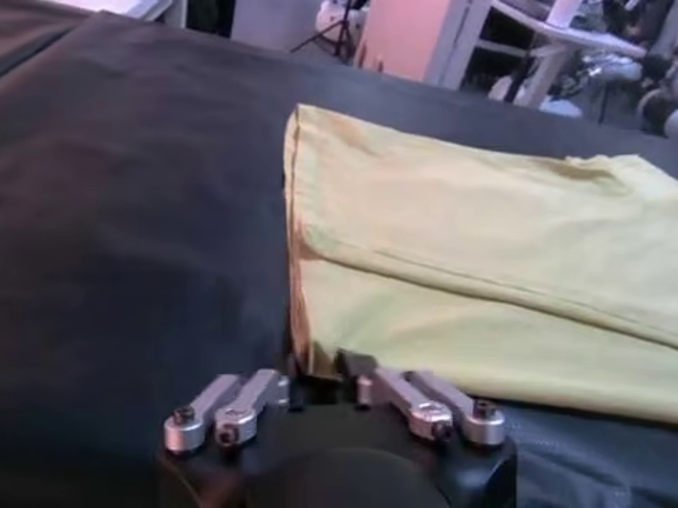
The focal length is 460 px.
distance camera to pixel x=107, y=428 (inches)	7.4
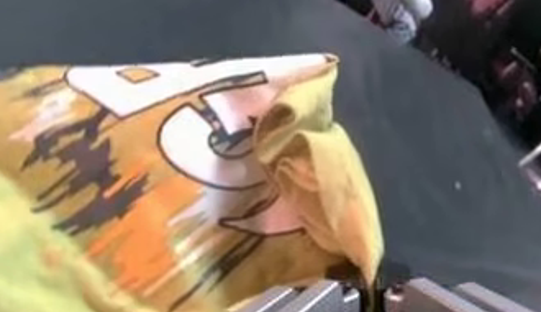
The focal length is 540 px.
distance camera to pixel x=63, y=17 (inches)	12.8
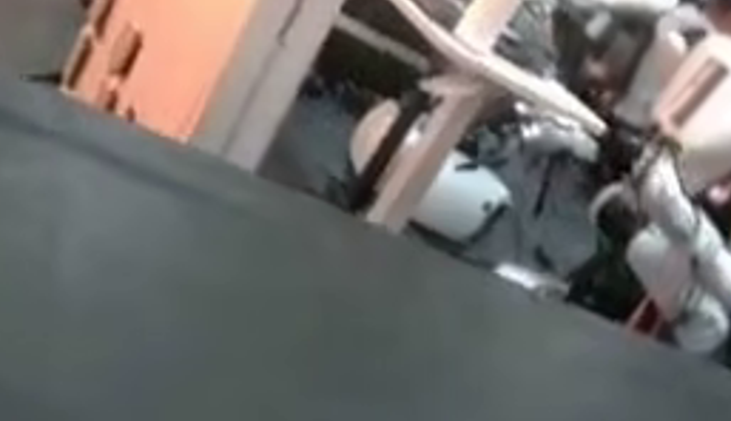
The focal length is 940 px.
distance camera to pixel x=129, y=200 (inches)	19.4
